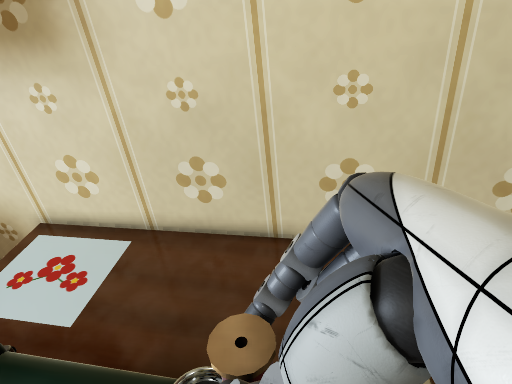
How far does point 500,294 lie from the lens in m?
0.058

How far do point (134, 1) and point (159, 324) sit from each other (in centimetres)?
47.0

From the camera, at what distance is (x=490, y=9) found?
43.5cm

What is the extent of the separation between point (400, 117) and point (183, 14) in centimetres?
33.8

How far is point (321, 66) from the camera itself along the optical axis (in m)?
0.512

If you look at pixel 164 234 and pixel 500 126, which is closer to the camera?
pixel 500 126

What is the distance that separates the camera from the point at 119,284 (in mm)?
641

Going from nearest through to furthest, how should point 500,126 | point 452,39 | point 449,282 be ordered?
point 449,282 < point 452,39 < point 500,126

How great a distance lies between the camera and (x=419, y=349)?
0.073 metres

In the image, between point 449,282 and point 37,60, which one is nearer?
point 449,282

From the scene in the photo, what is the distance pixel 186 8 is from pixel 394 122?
1.093 feet

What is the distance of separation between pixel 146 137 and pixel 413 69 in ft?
1.416

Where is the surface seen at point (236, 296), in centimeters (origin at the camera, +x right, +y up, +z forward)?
(-3.1, -16.8, 59.2)

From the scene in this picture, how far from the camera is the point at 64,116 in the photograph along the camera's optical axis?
652 mm

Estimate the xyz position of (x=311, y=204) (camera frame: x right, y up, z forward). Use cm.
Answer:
(9.7, -2.2, 64.7)

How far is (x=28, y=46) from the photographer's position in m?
0.589

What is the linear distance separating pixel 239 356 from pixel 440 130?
481 mm

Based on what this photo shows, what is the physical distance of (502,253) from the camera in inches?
2.53

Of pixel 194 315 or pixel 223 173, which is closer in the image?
pixel 194 315

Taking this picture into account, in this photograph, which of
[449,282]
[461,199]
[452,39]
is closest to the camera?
[449,282]

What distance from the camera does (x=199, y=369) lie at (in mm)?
232

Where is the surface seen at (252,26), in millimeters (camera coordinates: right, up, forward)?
(-5, 225, 501)
